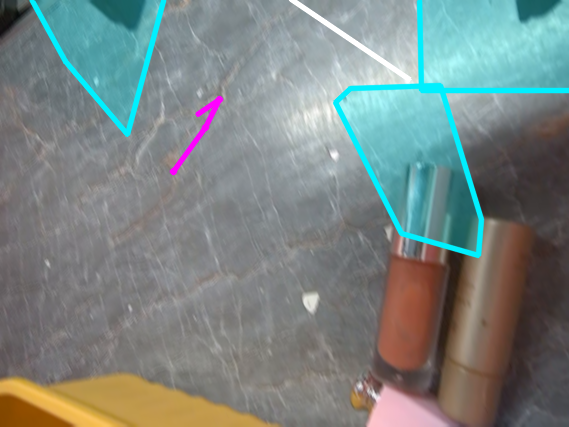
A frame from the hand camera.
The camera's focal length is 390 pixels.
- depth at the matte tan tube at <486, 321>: 12.8cm
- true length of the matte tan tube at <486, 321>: 6.4cm
